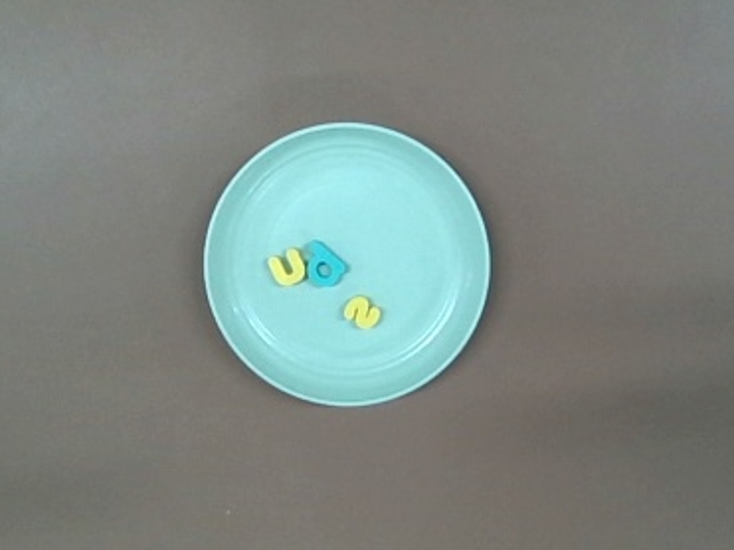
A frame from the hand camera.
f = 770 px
[request] distance from camera to the green plate at (252, 357)?
A) 104.3cm
B) 55.0cm
C) 197.6cm
[reply] B)
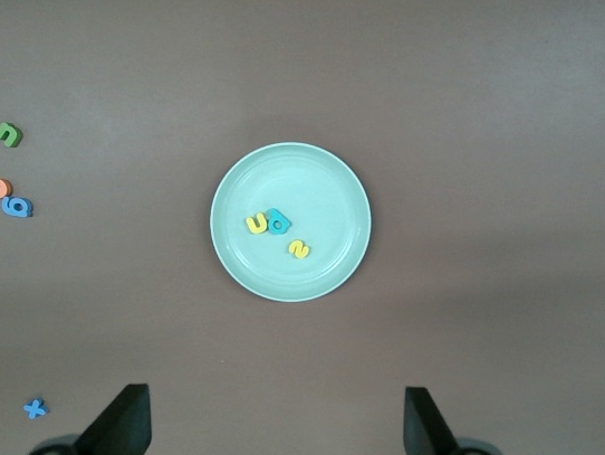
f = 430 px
[request] distance from camera to pixel (122, 74)?
A) 53.7cm
B) 319.9cm
C) 176.5cm
D) 97.4cm
[reply] A)
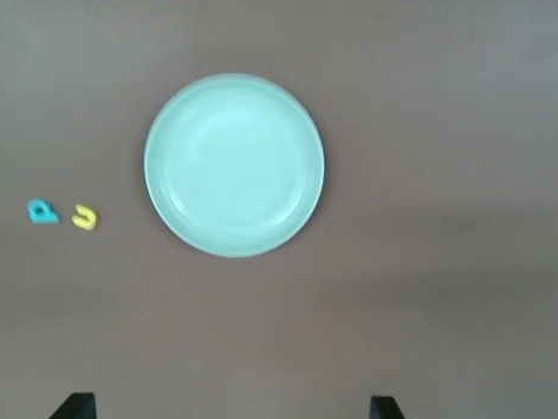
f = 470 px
[request] distance from camera to the green plate at (234, 165)?
A) 53.3cm
B) 35.3cm
C) 15.5cm
D) 23.4cm
[reply] A)
